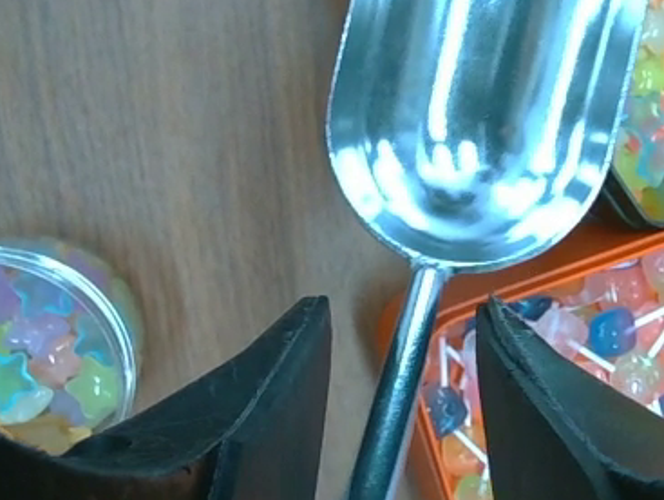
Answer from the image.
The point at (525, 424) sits 0.09 m from the camera.
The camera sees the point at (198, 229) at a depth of 0.28 m.
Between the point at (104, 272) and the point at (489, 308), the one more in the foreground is the point at (489, 308).
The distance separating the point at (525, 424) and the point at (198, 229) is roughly 0.21 m.
